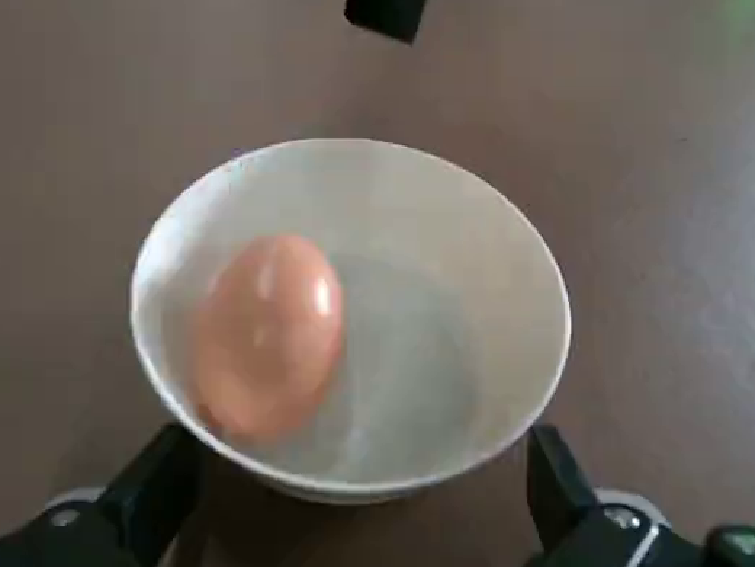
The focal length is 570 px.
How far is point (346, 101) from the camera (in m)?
0.288
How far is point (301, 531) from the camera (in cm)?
15.3
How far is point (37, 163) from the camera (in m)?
0.230
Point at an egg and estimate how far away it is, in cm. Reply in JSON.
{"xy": [267, 333], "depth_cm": 14.7}
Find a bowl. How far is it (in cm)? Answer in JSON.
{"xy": [501, 258], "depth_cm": 18.4}
